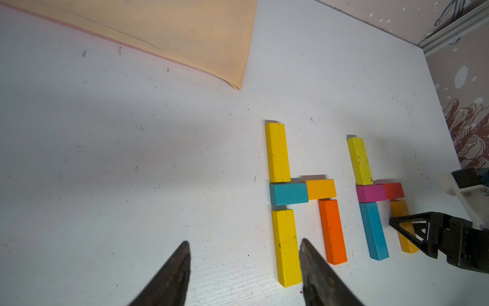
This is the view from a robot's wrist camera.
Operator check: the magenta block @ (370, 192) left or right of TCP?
right

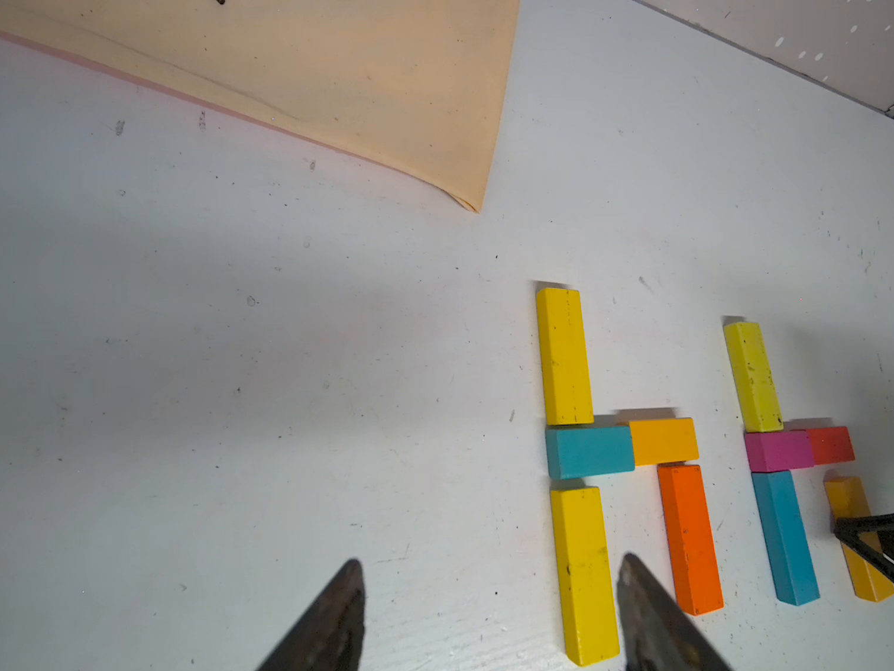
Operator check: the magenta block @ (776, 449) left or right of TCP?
right

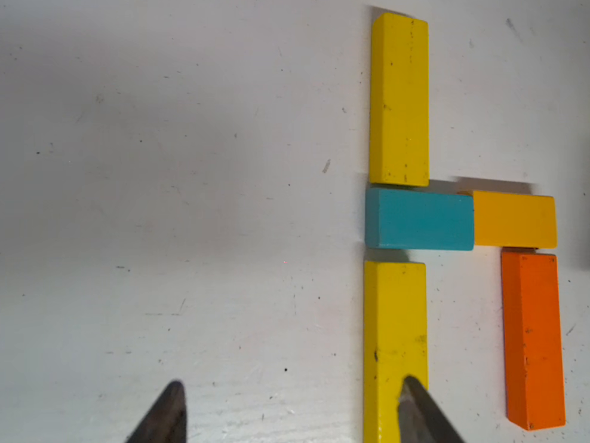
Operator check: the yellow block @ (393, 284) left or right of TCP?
right

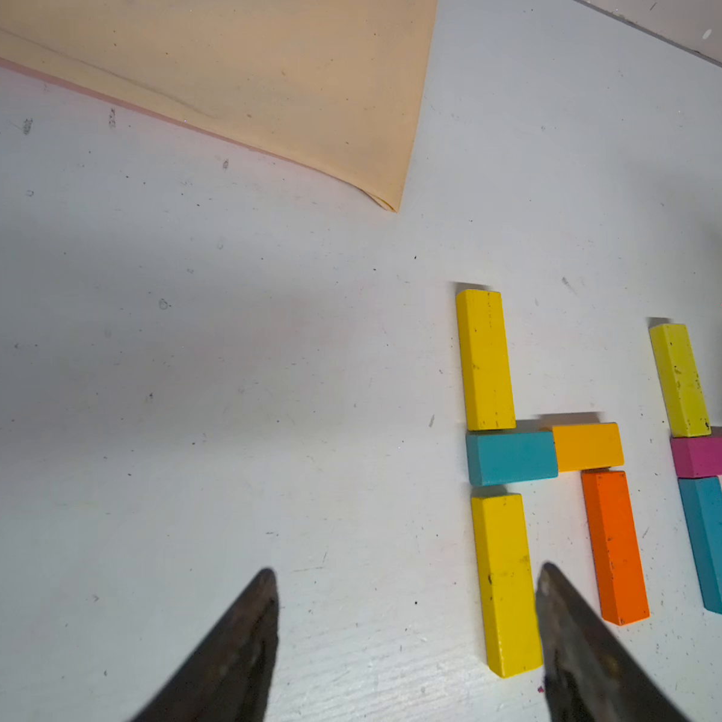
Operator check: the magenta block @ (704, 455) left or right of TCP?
right

